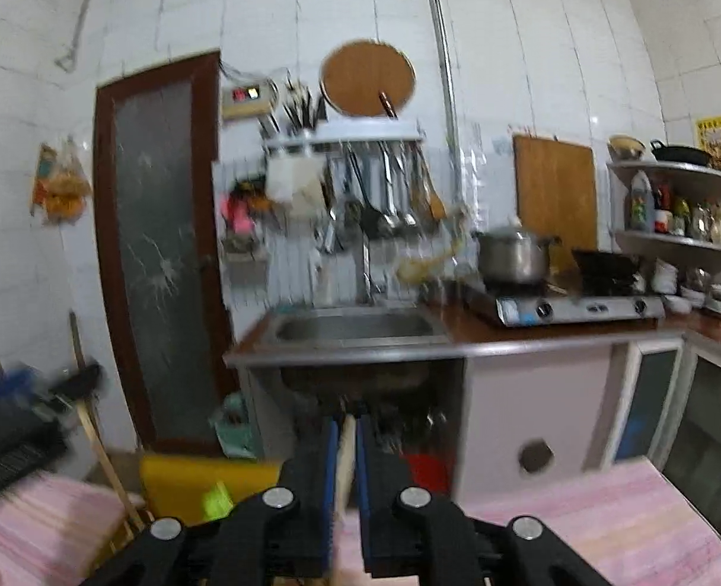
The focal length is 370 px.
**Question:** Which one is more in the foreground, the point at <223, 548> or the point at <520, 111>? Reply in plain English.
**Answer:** The point at <223, 548> is closer.

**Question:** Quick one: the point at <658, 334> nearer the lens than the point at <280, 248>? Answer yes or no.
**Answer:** Yes.

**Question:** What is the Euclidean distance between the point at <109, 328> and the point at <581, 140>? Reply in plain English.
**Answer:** Approximately 2.39 m.

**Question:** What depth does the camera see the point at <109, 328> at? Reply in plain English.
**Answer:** It's about 1.45 m away.

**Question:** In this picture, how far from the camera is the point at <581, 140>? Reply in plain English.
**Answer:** 1.37 m, roughly.

